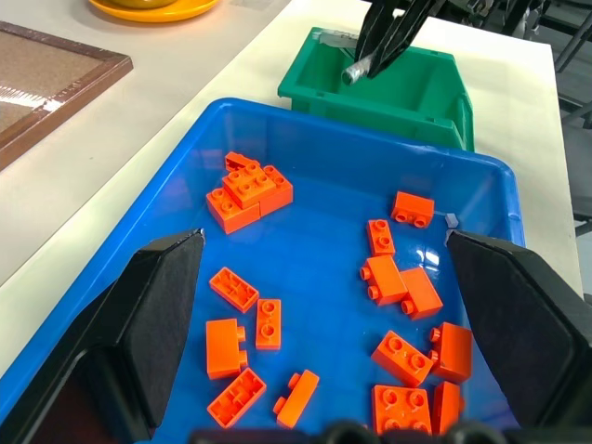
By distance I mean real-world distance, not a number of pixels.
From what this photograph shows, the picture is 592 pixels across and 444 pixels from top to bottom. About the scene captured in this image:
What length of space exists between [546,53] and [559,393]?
0.657 metres

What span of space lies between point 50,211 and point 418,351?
277 mm

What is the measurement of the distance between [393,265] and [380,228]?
0.033 metres

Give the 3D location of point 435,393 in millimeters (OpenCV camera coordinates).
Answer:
(79, 97, 204)

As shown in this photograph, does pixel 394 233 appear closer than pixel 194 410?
No

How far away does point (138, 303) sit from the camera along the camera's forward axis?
64mm

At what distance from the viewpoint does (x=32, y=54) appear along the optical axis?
0.387 meters

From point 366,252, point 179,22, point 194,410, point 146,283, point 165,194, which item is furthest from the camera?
point 179,22

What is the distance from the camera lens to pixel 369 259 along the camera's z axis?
24.9 cm

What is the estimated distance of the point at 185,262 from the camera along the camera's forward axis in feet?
0.284

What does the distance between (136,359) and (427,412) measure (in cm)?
18.4

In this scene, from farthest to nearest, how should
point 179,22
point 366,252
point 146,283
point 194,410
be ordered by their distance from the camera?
point 179,22 > point 366,252 > point 194,410 > point 146,283

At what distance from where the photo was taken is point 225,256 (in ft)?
0.844

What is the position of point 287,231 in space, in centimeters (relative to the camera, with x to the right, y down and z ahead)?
(-0.6, 0.8, 27.6)

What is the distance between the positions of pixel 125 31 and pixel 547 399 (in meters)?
0.552

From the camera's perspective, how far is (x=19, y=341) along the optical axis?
0.210 meters

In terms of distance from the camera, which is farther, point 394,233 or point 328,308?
point 394,233

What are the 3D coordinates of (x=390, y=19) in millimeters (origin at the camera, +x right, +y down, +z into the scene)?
(76, -162, 292)

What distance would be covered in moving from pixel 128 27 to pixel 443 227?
0.457 meters

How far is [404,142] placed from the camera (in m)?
0.271

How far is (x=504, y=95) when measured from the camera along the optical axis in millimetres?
455

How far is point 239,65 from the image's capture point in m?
0.432

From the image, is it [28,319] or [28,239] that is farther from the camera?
[28,239]
